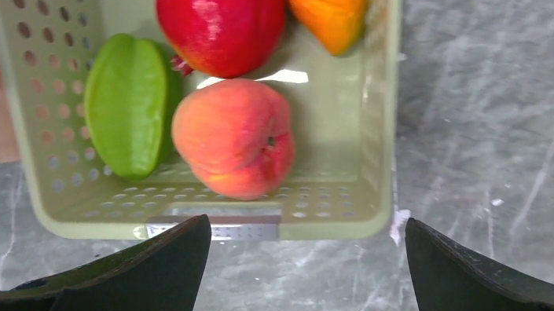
how far do I still have to push forward to be even with the orange fruit at 330,13
I need it in millimetres. No need to be exact. Reply in plain English.
In the gripper's forward direction, the gap from the tips to the orange fruit at 330,13 measures 132 mm.
After going 96 mm forward, am I still short of the pale green tray at 330,204? Reply YES or NO.
NO
For alignment with the orange fruit at 330,13, what lateral step should the arm take? I need it in millimetres. No need to be exact. Reply in plain English.
I need to move sideways to line up with the orange fruit at 330,13, and the move is 10 mm to the right.
Please report the distance between the lens and the peach at 230,122. I need it in millimetres. No need to be exact. Reply in plain English.
Seen from the camera, the peach at 230,122 lies at a depth of 194 mm.
Estimate how far the pale green tray at 330,204 sits to the left or right of the gripper tips. I need it in millimetres. No need to be exact. Reply in plain English.
The off-center distance of the pale green tray at 330,204 from the gripper centerline is 12 mm to the right.
Does the end effector need a leftward or rightward shift to align with the peach at 230,122? Reply in plain English.
Relative to my fingers, the peach at 230,122 is on my left.
